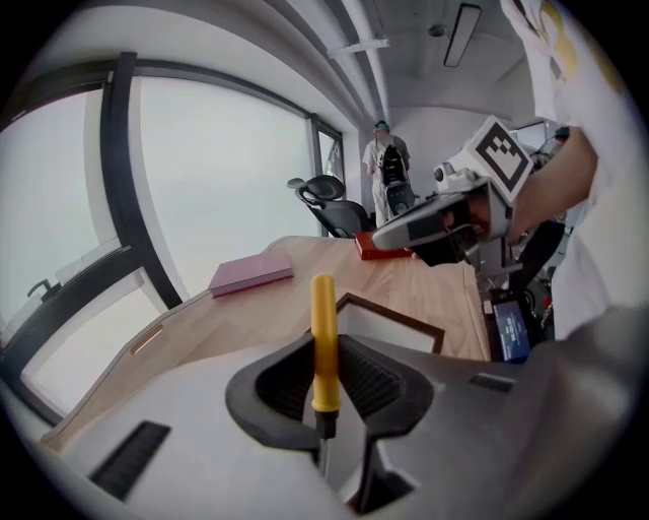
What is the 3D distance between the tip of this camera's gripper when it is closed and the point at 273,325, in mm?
213

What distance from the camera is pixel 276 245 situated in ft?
2.203

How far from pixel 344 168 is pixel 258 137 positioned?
178.6 cm

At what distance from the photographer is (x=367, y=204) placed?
9.707 feet

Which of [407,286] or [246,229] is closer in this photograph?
[407,286]

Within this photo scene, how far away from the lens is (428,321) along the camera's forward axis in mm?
243

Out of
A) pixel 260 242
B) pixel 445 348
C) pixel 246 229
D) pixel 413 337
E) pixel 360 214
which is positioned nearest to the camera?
pixel 413 337

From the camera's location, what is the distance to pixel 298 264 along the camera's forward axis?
1.612 feet

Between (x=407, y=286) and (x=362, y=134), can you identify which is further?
(x=362, y=134)

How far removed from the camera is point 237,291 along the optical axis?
1.260 feet

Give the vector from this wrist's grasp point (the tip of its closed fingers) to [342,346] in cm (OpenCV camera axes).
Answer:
(0.5, 0.7, -1.3)

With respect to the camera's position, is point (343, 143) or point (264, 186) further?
point (343, 143)

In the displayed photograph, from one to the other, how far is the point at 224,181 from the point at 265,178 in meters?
0.353

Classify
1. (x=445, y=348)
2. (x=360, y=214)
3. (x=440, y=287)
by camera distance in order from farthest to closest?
(x=360, y=214), (x=440, y=287), (x=445, y=348)

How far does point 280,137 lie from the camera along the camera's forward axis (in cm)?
108.3

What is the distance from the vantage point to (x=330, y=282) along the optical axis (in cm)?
11.9

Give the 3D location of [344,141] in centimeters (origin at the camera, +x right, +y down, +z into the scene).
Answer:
(33.3, -192.7, 211.7)

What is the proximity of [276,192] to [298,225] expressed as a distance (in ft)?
1.433

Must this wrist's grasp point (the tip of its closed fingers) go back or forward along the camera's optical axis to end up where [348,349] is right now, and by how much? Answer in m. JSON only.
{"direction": "back", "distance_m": 0.020}

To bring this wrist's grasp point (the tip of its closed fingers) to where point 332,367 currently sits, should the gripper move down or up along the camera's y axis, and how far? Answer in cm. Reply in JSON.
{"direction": "down", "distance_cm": 2.3}

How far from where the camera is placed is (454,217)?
0.387ft

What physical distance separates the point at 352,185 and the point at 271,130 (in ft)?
5.657

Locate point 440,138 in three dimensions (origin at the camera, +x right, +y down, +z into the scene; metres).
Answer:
(2.055, -2.139, 1.872)

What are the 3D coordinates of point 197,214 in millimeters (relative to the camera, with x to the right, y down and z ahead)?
(-661, -237, 650)

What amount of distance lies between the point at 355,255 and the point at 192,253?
0.804 m

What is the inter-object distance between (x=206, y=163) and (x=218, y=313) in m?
0.819

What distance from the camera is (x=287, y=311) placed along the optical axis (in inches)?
12.24
